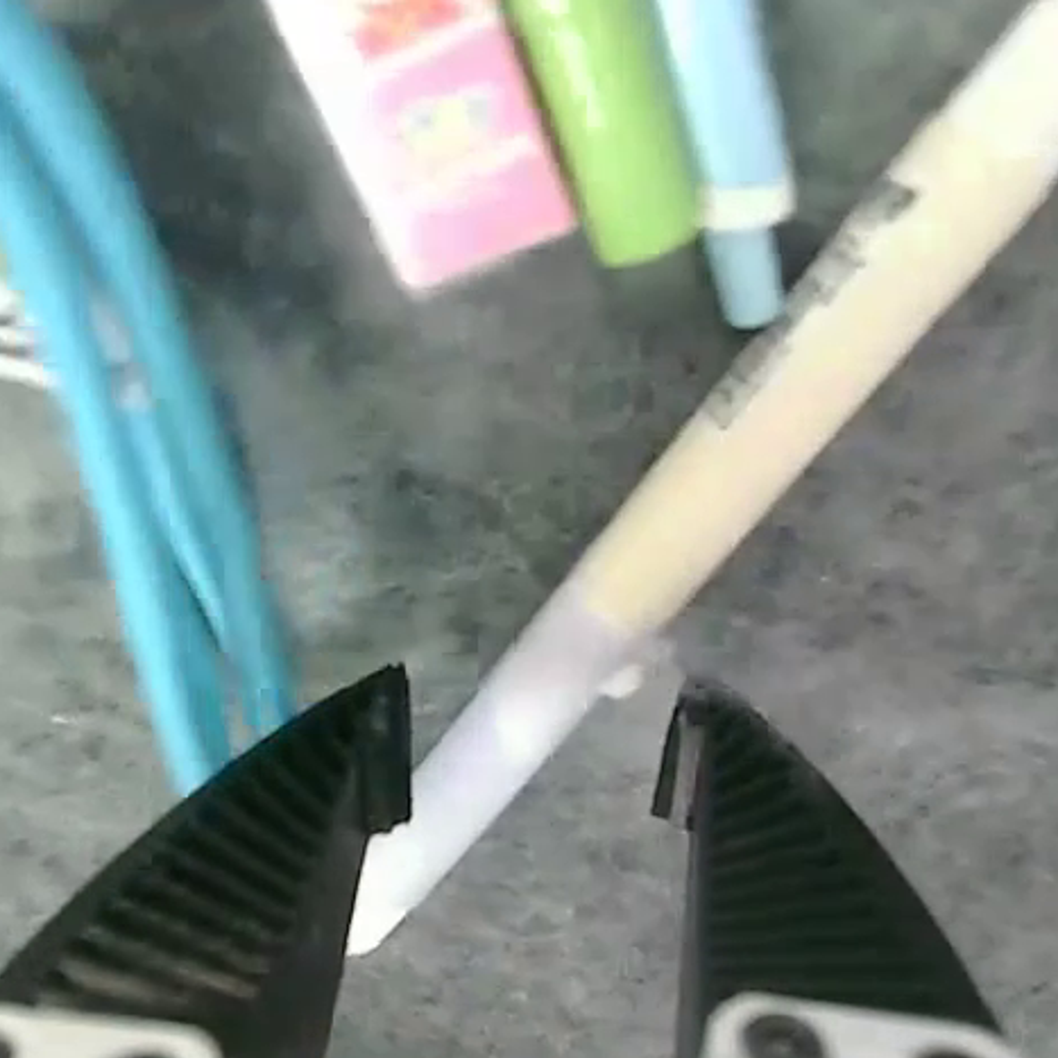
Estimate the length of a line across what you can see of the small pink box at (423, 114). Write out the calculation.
Real span ~ 1.6 cm
Edge pixels: (338, 150), (522, 73)
Span in pixels = sqrt((522 - 338)**2 + (150 - 73)**2) = 199 px
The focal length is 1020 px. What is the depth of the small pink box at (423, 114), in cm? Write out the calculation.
Distance = focal length * real span / span in pixels = 1020 * 1.6 / 199 = 8.2 cm
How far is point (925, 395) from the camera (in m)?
0.107
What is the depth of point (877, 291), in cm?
9.3
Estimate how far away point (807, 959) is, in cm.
8.5
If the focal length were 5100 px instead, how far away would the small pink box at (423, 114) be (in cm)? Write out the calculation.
Distance = focal length * real span / span in pixels = 5100 * 1.6 / 199 = 41.0 cm
